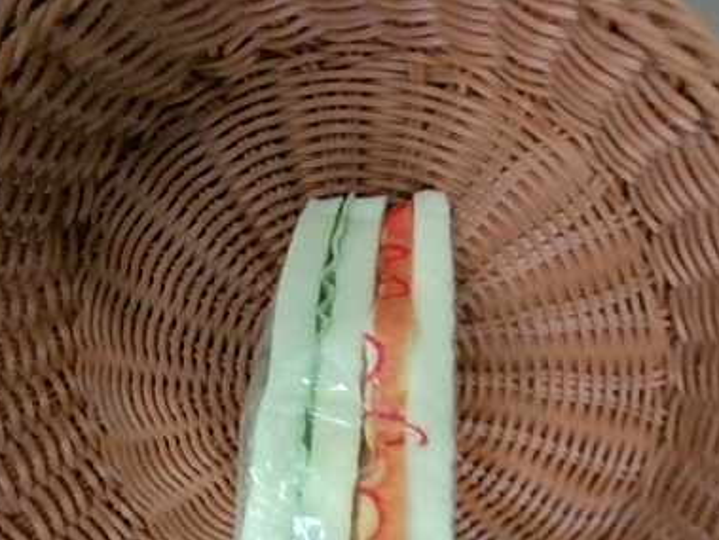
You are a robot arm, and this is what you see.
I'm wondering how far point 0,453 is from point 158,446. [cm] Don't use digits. Five centimetres.
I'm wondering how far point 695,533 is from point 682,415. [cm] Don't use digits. Four centimetres.
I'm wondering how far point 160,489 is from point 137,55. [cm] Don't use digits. Fifteen centimetres.
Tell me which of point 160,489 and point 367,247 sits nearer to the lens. Point 367,247.
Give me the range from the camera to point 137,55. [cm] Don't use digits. Twenty-five centimetres.
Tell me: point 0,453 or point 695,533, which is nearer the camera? Point 695,533.
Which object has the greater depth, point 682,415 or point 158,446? Point 158,446.
